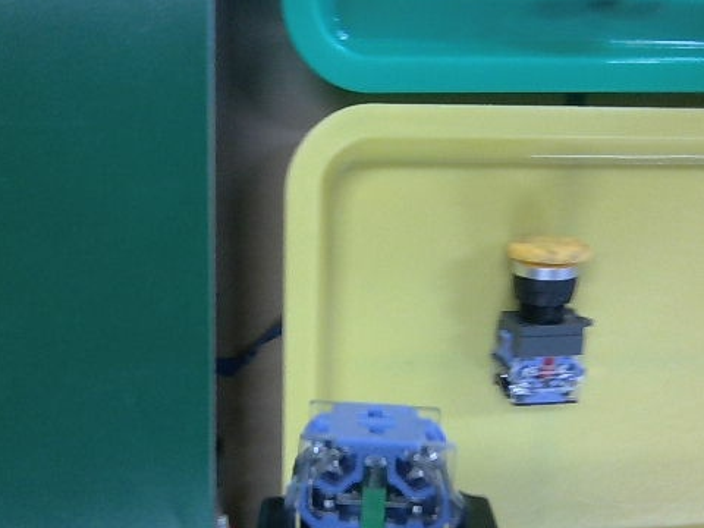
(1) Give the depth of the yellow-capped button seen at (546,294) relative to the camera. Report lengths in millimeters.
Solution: ~312 mm.
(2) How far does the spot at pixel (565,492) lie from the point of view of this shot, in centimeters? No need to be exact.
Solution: ~37 cm.
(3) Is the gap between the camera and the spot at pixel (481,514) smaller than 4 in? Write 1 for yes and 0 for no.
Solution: 0
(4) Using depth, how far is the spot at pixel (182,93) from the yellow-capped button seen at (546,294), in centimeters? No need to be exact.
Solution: ~18 cm.
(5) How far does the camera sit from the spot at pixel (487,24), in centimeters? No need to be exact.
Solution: ~31 cm.
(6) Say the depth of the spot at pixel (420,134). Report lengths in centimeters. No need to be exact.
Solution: ~29 cm.
